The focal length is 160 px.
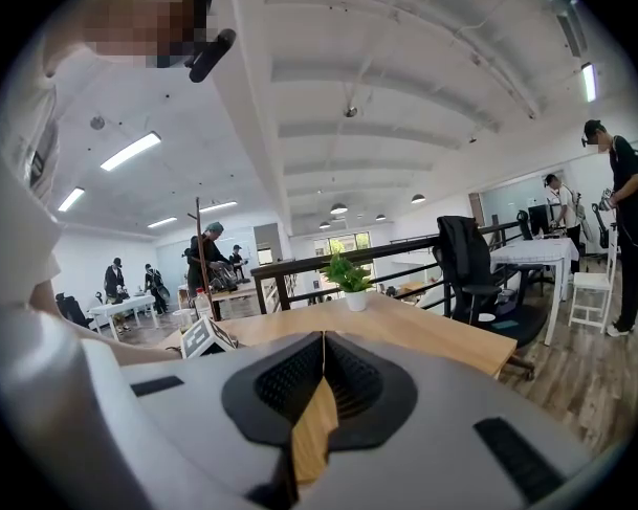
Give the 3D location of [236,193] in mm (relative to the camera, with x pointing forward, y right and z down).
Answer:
(5030, -2915, -2169)

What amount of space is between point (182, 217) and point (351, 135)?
6052mm

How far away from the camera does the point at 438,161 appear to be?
14.861 ft

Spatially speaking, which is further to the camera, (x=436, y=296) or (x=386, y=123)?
(x=386, y=123)

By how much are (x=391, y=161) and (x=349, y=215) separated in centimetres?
269.8

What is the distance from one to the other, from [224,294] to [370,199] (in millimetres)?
6467

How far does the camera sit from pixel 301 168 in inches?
171.89

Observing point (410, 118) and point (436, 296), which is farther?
point (410, 118)

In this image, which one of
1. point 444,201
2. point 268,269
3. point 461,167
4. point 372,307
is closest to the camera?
point 372,307

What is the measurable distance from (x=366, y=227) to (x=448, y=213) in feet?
11.20

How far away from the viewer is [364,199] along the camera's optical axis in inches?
252.63

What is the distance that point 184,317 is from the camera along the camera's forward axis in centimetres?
62.9

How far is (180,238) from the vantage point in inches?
187.39

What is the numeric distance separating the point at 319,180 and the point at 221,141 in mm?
3239

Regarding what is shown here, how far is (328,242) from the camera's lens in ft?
21.77

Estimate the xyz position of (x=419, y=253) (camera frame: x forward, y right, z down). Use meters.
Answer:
(6.337, 4.475, -0.047)

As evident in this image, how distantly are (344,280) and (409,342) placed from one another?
0.36 m

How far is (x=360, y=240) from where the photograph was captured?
22.185ft

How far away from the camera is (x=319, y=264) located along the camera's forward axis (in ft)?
3.35

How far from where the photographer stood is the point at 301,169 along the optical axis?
437.0cm

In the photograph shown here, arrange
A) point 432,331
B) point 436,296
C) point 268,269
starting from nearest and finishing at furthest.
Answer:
point 432,331 < point 268,269 < point 436,296

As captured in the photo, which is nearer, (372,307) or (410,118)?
(372,307)

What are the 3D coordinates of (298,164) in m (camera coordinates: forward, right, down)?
(4.228, -0.618, -2.616)
